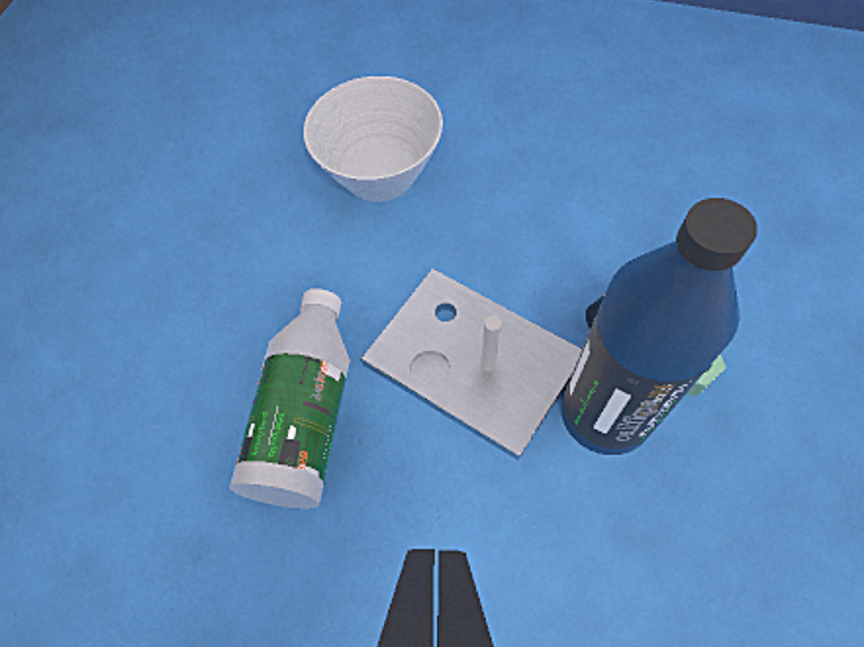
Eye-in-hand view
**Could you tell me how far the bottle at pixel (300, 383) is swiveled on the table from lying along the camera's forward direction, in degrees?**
11

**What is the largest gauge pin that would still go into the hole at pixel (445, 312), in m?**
0.018

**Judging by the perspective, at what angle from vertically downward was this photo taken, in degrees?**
30

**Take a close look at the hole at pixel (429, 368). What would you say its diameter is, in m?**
0.032

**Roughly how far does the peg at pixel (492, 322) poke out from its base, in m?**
0.065

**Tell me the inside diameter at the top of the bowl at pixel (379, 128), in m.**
0.114

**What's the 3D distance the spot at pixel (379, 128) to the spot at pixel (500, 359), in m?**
0.260

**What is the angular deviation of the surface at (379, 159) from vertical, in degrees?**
90

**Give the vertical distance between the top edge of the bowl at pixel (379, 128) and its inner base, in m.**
0.052

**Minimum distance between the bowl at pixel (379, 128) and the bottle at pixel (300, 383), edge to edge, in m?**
0.100

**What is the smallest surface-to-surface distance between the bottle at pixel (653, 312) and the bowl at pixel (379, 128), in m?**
0.206

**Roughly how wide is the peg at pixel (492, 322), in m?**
0.011

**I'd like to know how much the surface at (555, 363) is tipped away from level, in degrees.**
0

